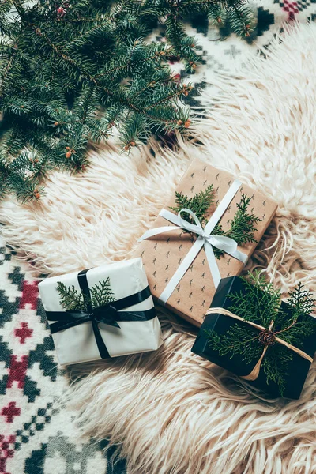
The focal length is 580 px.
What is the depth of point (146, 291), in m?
0.869
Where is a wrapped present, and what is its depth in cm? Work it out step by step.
Position in the image: (201, 238)
Edge pixels: (163, 305), (236, 180)
Apparent span = sqrt((236 - 163)**2 + (305 - 180)**2) = 145 px
True span ~ 22.5 cm
Distance from the camera = focal length * true span / apparent span = 580 * 22.5 / 145 = 90.0 cm
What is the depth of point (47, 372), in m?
0.959
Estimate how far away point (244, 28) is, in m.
0.978
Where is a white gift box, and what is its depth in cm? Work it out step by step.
Position in the image: (111, 336)
Edge pixels: (51, 326), (152, 304)
Apparent span = sqrt((152 - 51)**2 + (326 - 304)**2) = 103 px
True span ~ 15.7 cm
Distance from the camera = focal length * true span / apparent span = 580 * 15.7 / 103 = 88.4 cm
